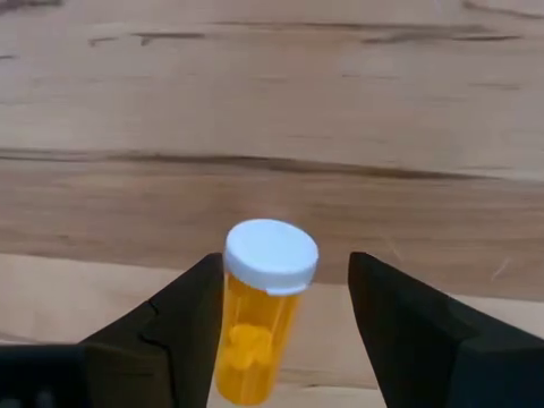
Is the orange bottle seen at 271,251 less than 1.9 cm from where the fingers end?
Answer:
Yes
